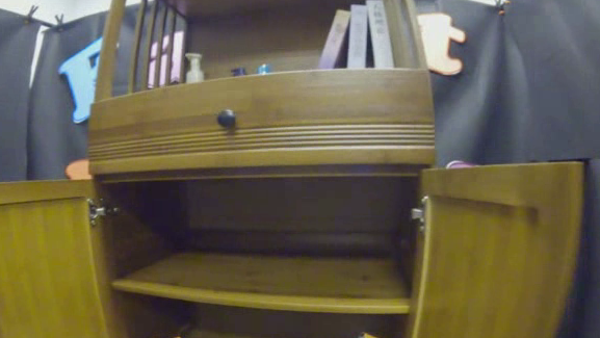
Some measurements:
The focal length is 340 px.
Q1. Along the viewing direction, how far away is the surface at x=212, y=66?
A1. Approximately 920 millimeters.

Q2. Tell me the distance from the viewpoint to the surface at x=185, y=309.
A2. 758 millimeters from the camera.

Q3. How long would a straight line from the surface at x=535, y=75 to the surface at x=386, y=96 be?
A3. Best guess: 880 millimeters.

Q4. whether the surface at x=535, y=75 is farther from the viewer than the surface at x=105, y=85
Yes or no?
A4. Yes

